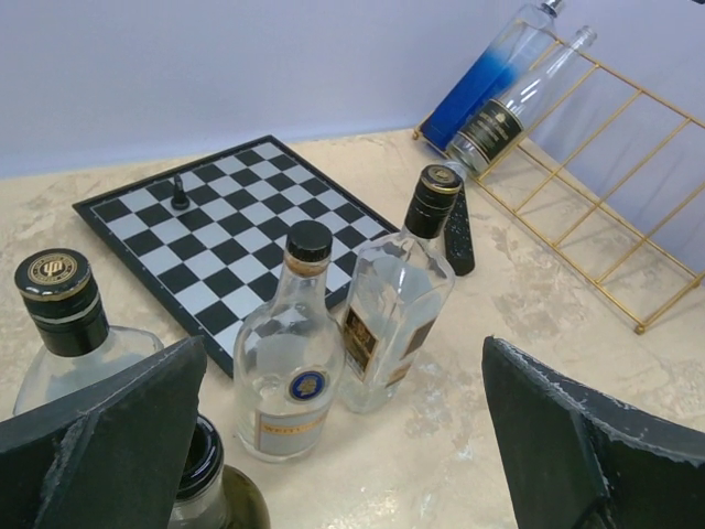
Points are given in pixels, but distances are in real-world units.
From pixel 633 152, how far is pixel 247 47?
2.241 ft

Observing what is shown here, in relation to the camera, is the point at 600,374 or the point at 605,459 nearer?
the point at 605,459

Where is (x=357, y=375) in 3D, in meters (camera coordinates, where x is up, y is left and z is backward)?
(-0.106, -0.005, -0.452)

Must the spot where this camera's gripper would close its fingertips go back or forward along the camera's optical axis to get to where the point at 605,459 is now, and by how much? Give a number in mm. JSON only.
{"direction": "back", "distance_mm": 68}

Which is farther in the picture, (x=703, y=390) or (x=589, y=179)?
(x=589, y=179)

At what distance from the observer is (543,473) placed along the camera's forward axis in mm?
104

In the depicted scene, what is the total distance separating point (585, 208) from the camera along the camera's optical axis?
83.9 centimetres

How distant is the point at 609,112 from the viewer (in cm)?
85.8

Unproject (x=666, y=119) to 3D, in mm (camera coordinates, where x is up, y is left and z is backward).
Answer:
(244, -530, -773)

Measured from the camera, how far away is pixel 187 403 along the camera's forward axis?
0.420ft

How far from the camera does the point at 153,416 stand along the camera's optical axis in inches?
4.13

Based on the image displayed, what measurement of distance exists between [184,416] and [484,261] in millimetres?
616

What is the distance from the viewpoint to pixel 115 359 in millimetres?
259

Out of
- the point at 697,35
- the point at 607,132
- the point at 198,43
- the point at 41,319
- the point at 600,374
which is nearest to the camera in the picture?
the point at 41,319

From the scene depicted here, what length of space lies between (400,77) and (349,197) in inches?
11.44

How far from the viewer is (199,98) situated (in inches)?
27.69

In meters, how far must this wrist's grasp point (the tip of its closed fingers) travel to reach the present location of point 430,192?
0.192

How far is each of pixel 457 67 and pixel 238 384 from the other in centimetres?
75.7

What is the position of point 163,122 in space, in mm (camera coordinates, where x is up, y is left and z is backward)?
(208, 277, -703)

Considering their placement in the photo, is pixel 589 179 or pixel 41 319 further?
pixel 589 179

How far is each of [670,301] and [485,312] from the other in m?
0.301

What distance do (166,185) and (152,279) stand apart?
16.7 centimetres

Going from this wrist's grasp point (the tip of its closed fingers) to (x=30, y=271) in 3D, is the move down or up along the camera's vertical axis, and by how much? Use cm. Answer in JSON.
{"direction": "up", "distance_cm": 2.2}

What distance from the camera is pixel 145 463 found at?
0.331 feet

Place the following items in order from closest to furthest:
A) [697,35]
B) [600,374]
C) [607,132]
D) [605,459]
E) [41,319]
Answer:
[605,459]
[41,319]
[600,374]
[697,35]
[607,132]

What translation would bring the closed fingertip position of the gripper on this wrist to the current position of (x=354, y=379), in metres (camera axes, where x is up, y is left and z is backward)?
(-0.086, -0.005, -0.312)

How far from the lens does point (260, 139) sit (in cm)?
76.4
